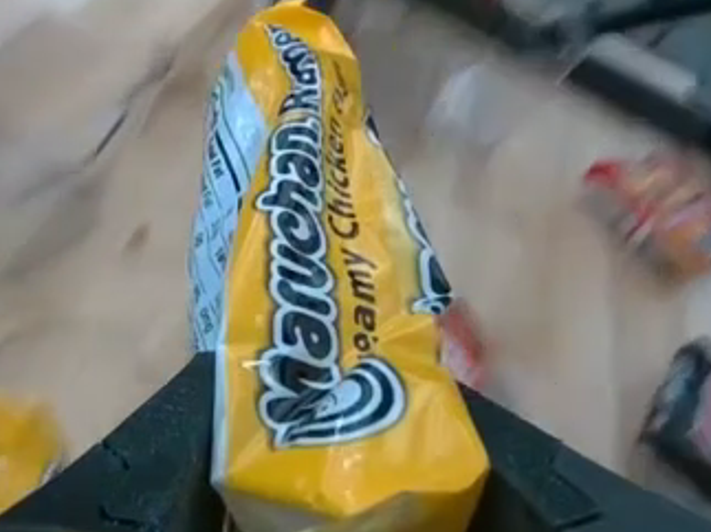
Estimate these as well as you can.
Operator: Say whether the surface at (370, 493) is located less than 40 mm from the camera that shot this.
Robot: nope
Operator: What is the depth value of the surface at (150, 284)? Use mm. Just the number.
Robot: 366
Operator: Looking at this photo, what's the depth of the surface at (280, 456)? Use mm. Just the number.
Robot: 72
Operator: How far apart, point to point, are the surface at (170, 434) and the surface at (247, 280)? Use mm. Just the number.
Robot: 23
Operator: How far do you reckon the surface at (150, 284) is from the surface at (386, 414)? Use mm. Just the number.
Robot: 309
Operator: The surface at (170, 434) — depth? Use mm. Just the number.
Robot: 75
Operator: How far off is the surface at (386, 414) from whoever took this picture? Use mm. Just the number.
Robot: 78
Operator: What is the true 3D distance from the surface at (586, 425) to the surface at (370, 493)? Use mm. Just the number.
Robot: 403
